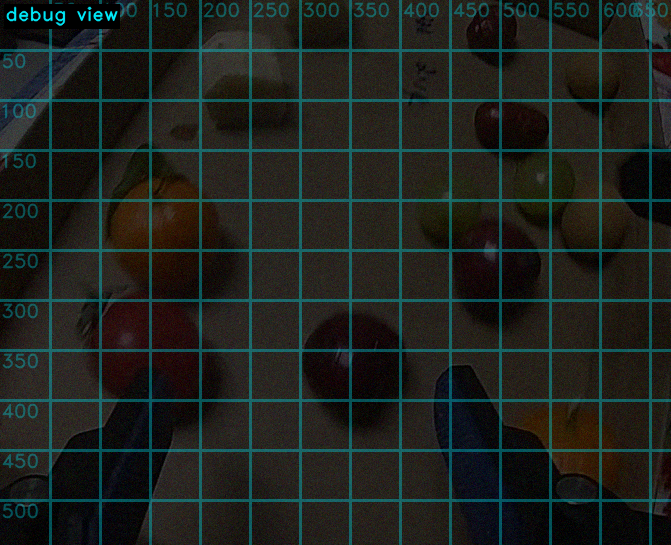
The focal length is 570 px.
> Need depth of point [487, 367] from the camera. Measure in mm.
around 178 millimetres
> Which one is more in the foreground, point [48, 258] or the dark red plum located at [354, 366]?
the dark red plum located at [354, 366]
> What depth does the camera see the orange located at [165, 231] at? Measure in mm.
around 159 millimetres
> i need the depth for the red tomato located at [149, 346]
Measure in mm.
around 142 millimetres
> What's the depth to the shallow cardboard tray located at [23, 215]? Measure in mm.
around 168 millimetres
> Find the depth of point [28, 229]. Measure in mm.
around 172 millimetres
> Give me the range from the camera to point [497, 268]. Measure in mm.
around 172 millimetres
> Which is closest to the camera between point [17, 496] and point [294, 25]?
point [17, 496]
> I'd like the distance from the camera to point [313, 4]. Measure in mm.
around 219 millimetres
